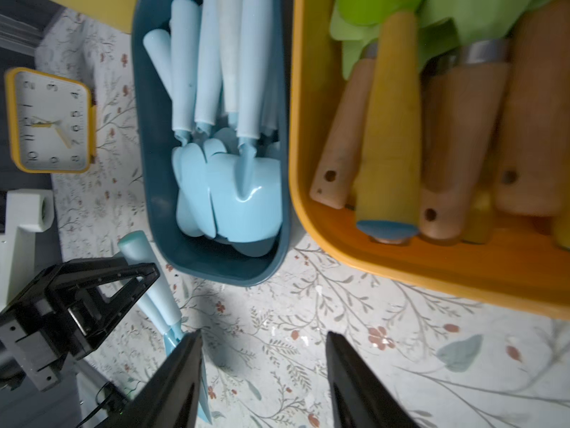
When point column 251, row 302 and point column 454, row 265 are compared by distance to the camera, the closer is point column 454, row 265.
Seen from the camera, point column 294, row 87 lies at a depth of 13.8 centimetres.
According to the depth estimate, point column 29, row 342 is 15.8 centimetres from the camera.
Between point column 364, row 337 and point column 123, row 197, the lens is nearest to point column 364, row 337.
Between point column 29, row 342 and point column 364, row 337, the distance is 25.3 centimetres.
